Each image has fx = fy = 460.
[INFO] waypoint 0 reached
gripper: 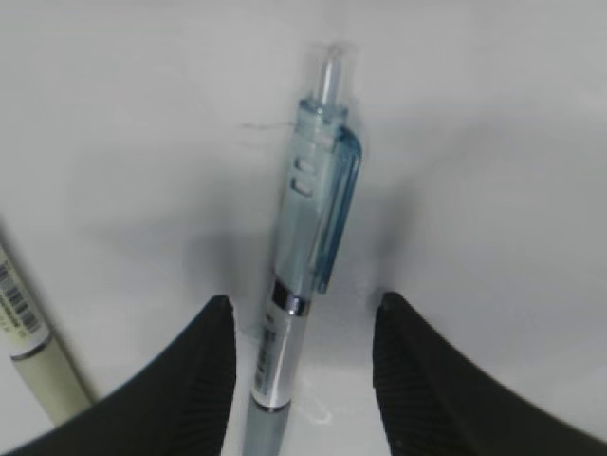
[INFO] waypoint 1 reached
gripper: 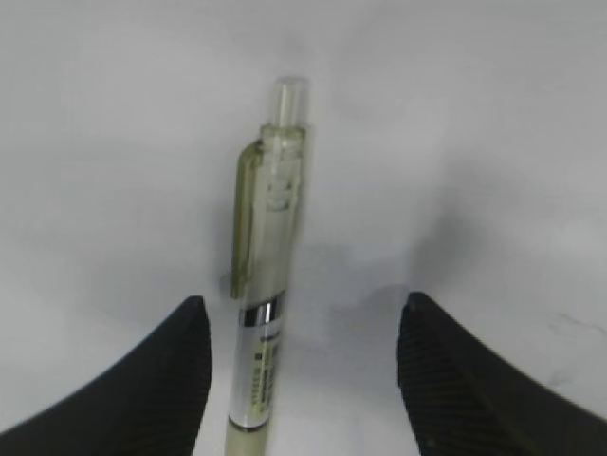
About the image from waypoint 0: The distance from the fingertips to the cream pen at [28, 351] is 7.7 cm.
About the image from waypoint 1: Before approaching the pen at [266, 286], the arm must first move 0.9 cm left and 0.6 cm up.
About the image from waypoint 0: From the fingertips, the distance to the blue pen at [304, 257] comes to 1.7 cm.
